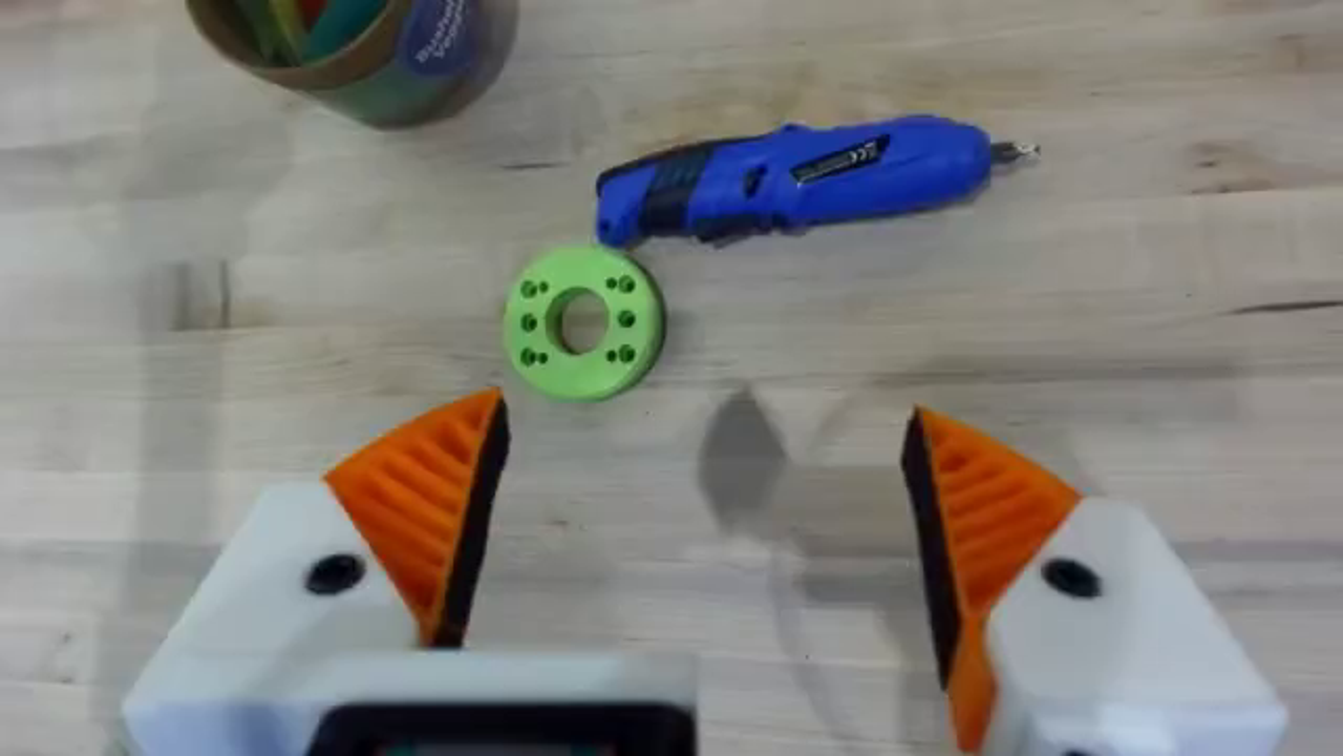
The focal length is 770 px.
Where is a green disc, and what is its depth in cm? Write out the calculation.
Pixel: (590, 376)
Opposite edges: (504, 323), (662, 323)
Span in the image = 662 − 504 = 158 px
True span ≈ 9.1 cm
Depth = focal length × true span / span in the image = 770 × 9.1 / 158 = 44.3 cm
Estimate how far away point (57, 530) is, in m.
0.513
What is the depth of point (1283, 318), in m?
0.370
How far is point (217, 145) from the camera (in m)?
0.511
